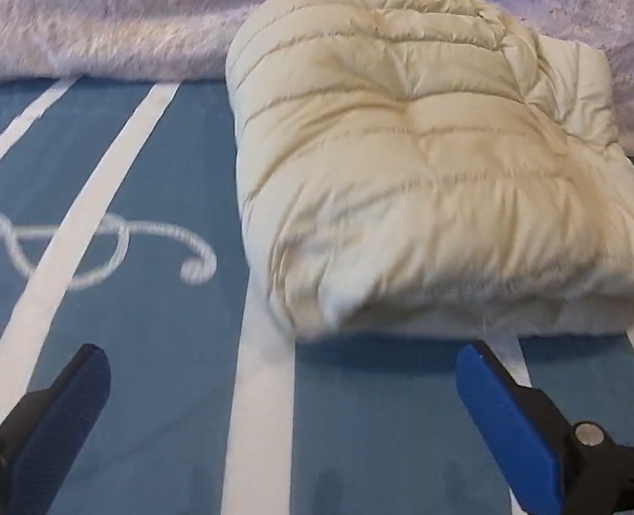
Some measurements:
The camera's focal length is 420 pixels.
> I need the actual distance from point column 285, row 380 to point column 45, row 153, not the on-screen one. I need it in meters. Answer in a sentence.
Point column 285, row 380 and point column 45, row 153 are 0.271 m apart.
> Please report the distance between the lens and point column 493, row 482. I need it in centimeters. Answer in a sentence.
The camera sees point column 493, row 482 at a depth of 16.6 cm.
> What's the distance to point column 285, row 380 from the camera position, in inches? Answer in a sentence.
The distance between the lens and point column 285, row 380 is 7.6 in.
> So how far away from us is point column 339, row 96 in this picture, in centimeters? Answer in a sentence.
From the lens, point column 339, row 96 is about 21.2 cm away.
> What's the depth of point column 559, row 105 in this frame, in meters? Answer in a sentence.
Point column 559, row 105 has a depth from the camera of 0.265 m.
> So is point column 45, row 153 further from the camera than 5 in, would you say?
yes
